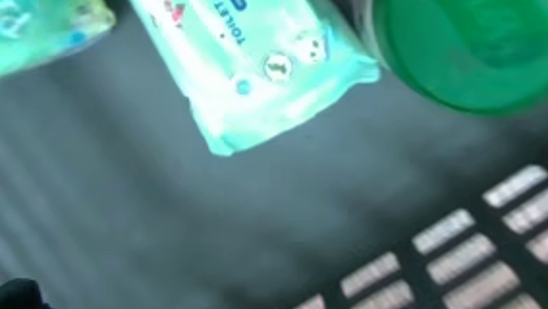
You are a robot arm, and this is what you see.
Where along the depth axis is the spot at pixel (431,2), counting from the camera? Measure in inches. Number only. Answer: 7.2
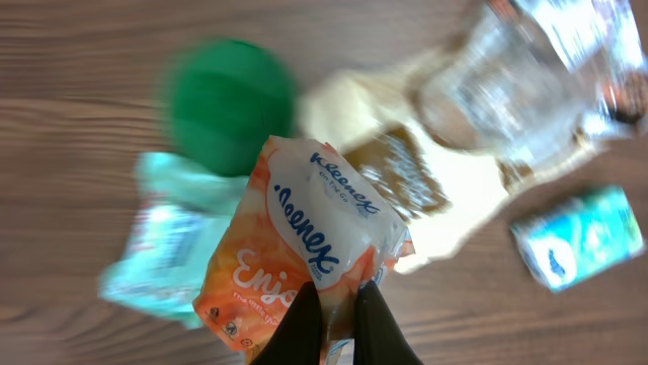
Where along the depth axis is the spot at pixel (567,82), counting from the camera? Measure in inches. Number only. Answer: 8.1
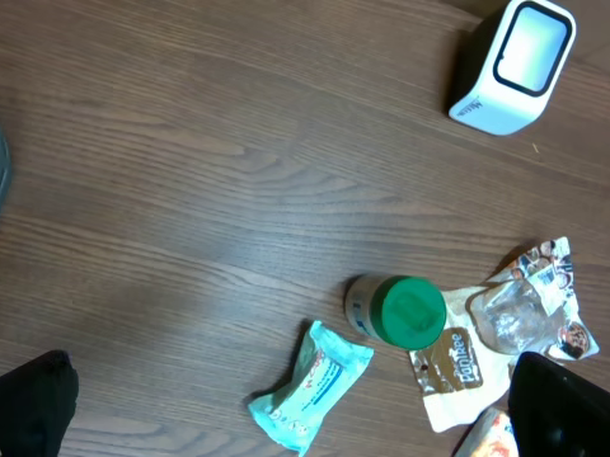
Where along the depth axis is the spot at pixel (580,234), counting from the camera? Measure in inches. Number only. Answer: 21.6
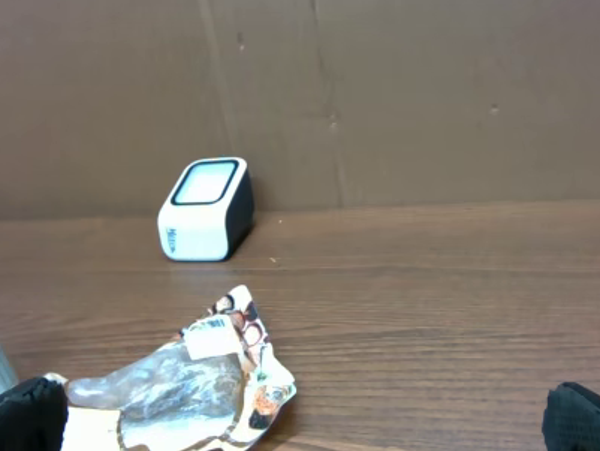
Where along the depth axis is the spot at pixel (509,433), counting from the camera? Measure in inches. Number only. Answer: 11.5
